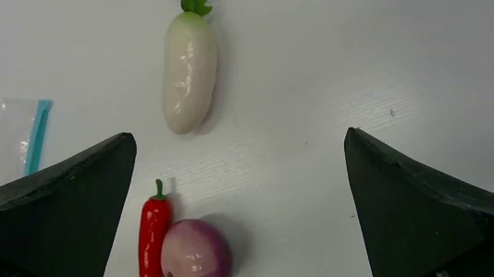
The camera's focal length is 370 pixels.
### If the camera image were mistakenly flipped horizontally, would the round purple-red onion appear to the left or right of the gripper?
right

### If someone looks at a mirrored copy of this photo, which side, right or left, should they search for the long red chili at (x=158, y=210)?
right

### With y measured upward from the image's bottom edge, is the y of the round purple-red onion greater than the y of the long red chili at (x=158, y=210)?
no

### If the robot turned its wrist camera as little as possible so that the long red chili at (x=158, y=210) ended up dead centre, would it turn right or left?
left

